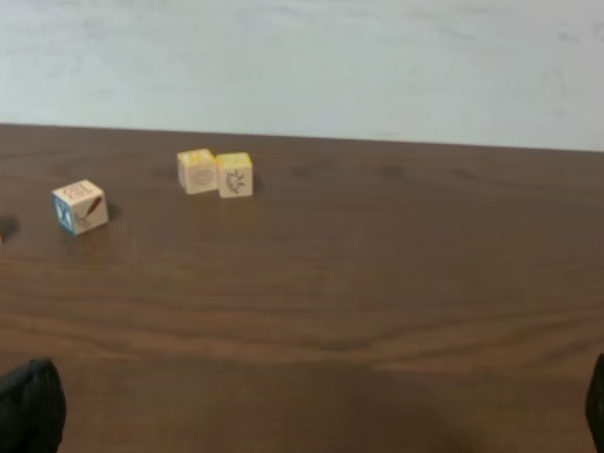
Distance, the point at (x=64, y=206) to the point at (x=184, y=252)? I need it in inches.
3.9 inches
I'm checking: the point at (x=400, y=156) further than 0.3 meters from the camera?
Yep
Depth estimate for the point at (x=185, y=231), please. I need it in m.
0.434 meters
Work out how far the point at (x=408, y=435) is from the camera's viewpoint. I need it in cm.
28.0 centimeters
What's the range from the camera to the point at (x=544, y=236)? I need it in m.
0.443 meters
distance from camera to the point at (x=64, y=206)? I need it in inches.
16.3 inches
